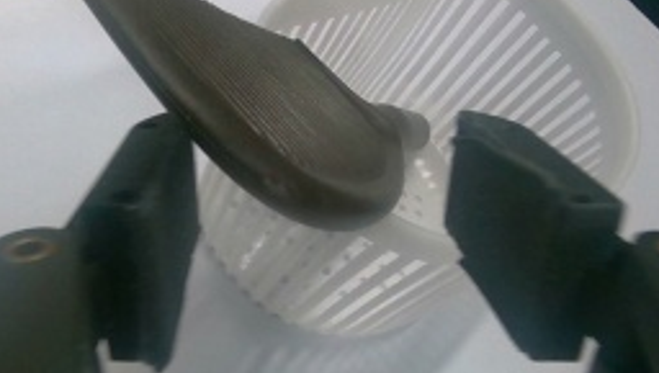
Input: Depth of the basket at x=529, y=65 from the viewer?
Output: 8.7 inches
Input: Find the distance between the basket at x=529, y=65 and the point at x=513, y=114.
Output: 0.8 inches
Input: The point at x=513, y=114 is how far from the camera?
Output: 9.1 inches
